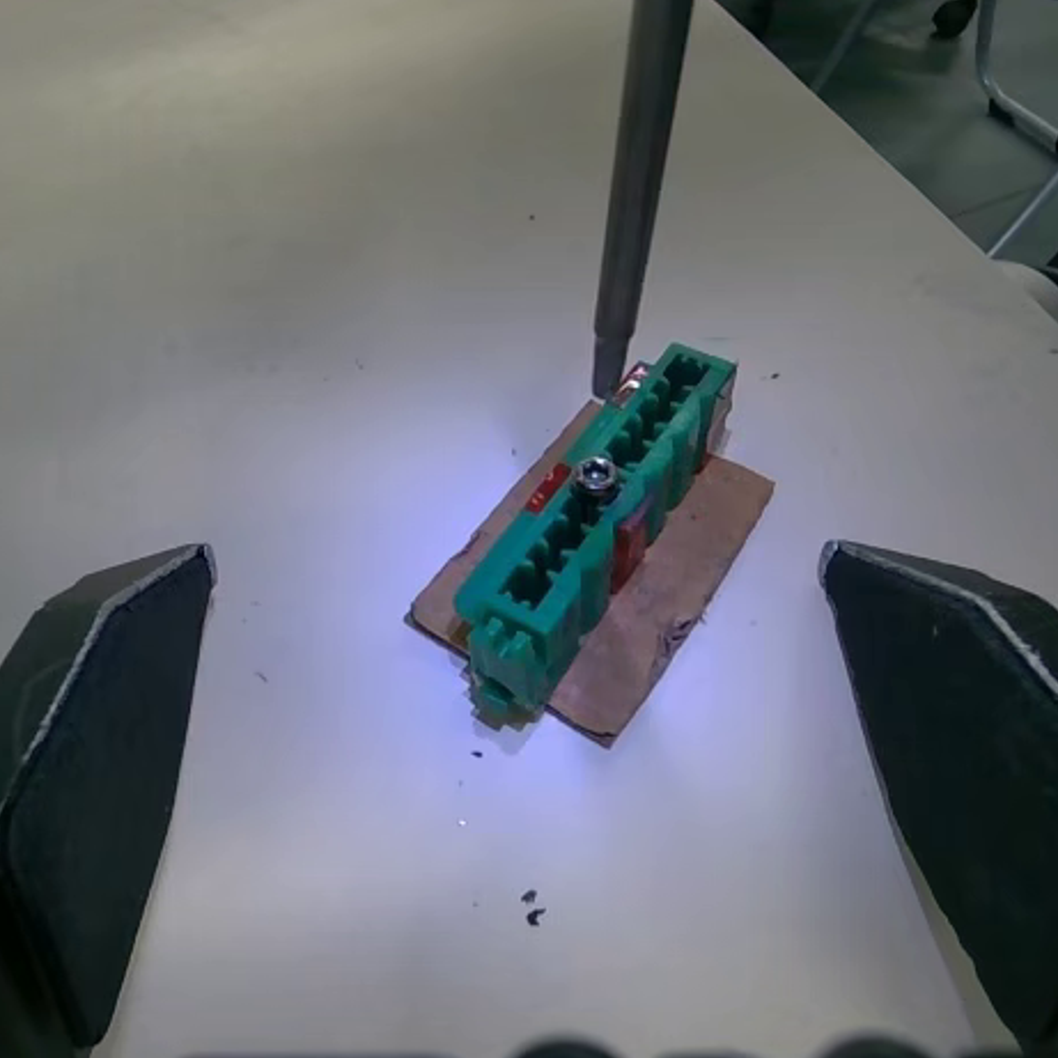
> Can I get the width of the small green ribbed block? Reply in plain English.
It's about 14 mm across.
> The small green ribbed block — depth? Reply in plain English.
98 mm.
